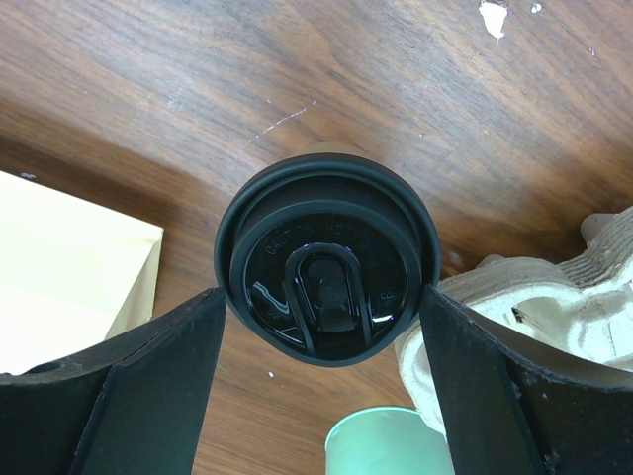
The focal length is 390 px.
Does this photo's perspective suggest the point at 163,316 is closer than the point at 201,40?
Yes

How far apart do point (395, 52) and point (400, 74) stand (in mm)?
11

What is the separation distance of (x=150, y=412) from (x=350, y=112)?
0.18 m

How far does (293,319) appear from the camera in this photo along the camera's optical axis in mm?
156

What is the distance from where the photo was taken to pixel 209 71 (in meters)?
0.21

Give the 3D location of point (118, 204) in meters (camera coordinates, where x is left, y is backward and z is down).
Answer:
(0.130, -0.243, -0.025)

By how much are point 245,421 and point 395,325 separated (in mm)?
238

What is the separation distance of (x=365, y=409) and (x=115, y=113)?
28.1cm

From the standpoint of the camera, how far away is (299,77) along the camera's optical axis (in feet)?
0.68

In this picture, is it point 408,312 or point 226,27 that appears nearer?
point 408,312

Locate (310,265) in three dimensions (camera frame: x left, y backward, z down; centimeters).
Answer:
(0.5, -14.4, 0.8)

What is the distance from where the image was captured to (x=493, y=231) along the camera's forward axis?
0.804 ft

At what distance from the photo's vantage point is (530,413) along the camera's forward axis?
6.9 centimetres

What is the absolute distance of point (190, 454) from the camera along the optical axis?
0.365ft

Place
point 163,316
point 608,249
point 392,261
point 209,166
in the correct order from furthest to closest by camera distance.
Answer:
point 209,166
point 608,249
point 392,261
point 163,316

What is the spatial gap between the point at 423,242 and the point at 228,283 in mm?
78

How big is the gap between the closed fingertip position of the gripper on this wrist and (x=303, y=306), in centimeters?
1.0

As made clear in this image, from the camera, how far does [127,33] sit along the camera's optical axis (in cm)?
19.9

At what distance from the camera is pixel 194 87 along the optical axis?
0.21 m

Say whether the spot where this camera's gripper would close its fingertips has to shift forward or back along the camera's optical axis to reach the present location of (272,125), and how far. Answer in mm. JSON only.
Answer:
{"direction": "forward", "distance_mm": 69}

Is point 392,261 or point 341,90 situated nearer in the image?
point 392,261

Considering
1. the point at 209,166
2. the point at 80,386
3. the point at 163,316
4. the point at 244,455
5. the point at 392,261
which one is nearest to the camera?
the point at 80,386

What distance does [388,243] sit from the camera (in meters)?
0.14

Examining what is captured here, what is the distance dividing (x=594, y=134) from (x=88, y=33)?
27.9 centimetres

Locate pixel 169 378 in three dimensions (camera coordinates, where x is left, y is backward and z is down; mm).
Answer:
(38, -96, 33)

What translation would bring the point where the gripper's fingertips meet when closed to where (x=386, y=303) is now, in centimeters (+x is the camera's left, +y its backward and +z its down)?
(-2.5, -0.1, 0.5)

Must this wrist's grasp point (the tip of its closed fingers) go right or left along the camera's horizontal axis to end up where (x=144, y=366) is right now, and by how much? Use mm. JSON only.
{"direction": "left", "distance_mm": 37}
